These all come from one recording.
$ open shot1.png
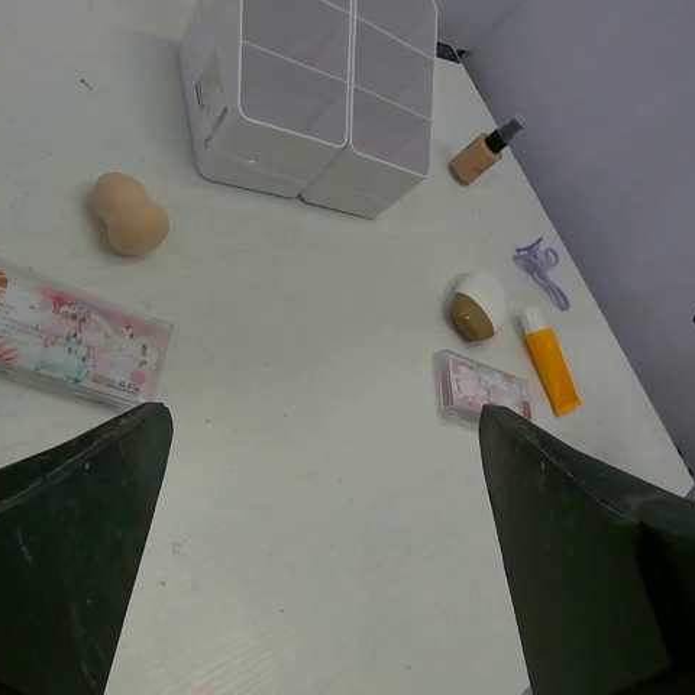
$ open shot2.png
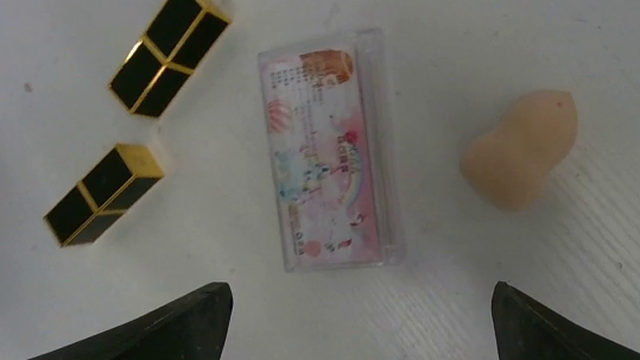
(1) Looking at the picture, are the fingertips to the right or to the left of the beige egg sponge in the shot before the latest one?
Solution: right
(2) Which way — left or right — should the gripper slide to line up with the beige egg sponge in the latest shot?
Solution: right
